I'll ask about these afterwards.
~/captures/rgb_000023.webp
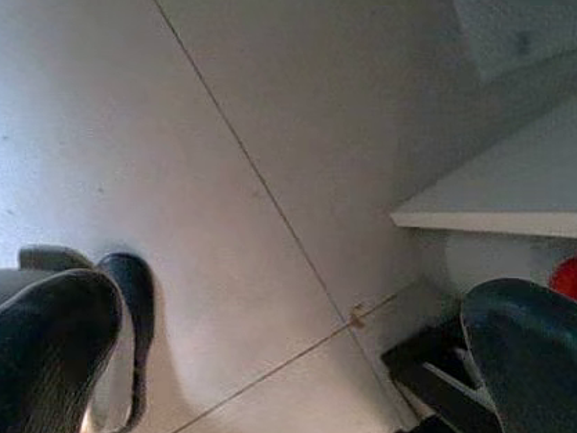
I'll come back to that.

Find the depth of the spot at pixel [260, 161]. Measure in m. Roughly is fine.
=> approx. 0.62 m
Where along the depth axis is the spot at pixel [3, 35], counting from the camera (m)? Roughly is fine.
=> approx. 0.56 m
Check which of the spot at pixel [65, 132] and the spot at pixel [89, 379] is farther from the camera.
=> the spot at pixel [65, 132]
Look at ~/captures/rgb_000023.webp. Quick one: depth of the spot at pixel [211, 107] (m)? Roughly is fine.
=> approx. 0.60 m
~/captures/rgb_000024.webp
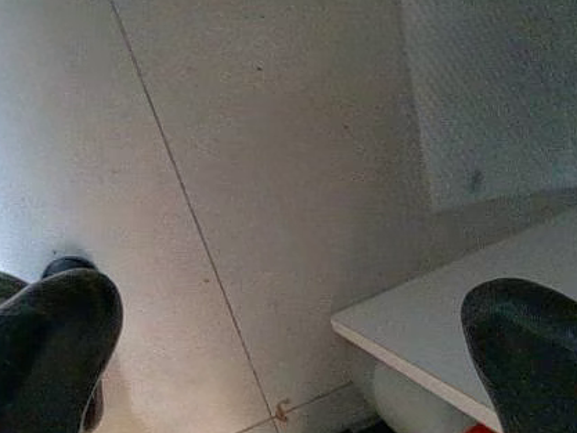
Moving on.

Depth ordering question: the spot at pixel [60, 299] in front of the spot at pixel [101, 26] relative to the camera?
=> yep
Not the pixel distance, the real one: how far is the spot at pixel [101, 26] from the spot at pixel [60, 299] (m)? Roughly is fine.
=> approx. 0.55 m
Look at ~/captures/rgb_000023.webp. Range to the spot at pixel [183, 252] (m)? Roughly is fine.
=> approx. 0.61 m
